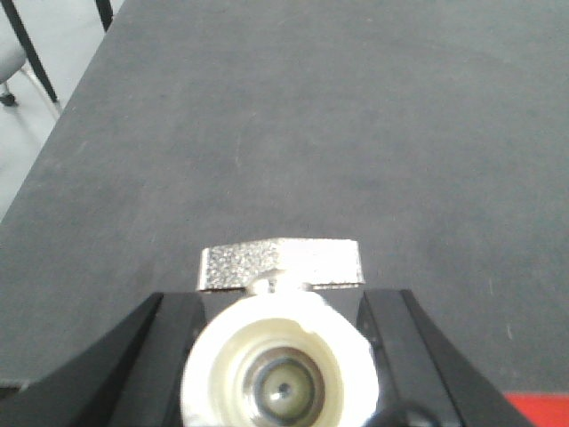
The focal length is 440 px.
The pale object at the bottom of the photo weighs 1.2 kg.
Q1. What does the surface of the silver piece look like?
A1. It looks shiny and speckled, with a rough sparkle to it.

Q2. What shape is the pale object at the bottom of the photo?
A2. Round

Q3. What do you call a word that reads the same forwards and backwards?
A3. A word that reads the same in both directions is called a palindrome.

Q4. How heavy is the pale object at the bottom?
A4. It weighs 1.2 kg.

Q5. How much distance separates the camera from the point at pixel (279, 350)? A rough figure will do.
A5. 10 cm

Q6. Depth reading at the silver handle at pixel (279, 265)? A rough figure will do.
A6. 14 cm

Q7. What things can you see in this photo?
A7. There is a dark grey surface, a pale object with a metal piece in its middle, a shiny silver plate, black gripper fingers, a bit of something red, and part of some furniture in the background.

